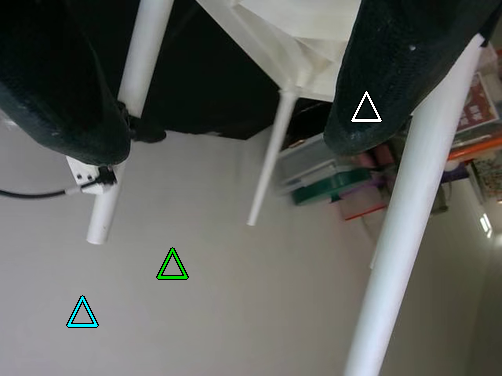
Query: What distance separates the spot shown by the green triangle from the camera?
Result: About 856mm from the camera.
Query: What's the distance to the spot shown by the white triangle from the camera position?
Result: Looks like 72mm.
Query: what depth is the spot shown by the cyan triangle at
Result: 700mm, roughly.
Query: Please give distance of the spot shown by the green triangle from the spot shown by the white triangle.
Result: Somewhere around 843mm.
